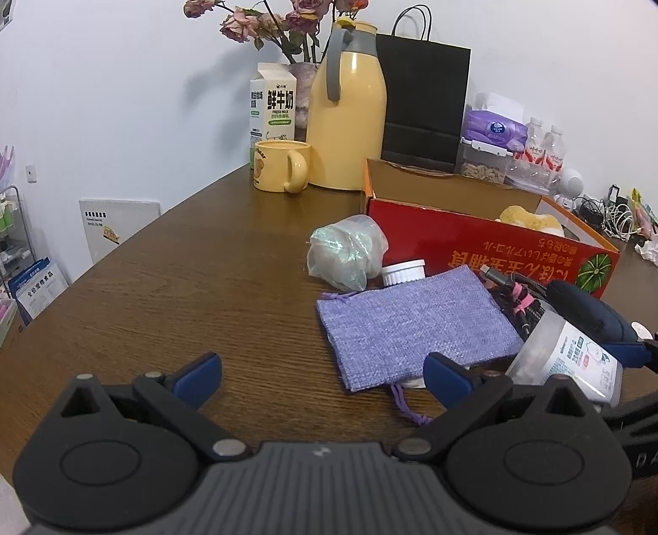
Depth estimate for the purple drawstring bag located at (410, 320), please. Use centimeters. Approx. 21.1 centimeters.
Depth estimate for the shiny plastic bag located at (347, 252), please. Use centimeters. Approx. 24.8 centimeters.
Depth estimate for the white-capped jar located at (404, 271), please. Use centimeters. Approx. 25.9 centimeters.
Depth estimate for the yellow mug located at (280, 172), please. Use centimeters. Approx. 48.9 centimeters.
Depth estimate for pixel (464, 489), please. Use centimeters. Approx. 4.3 centimeters.
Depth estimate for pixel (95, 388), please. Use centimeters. Approx. 7.0 centimeters.
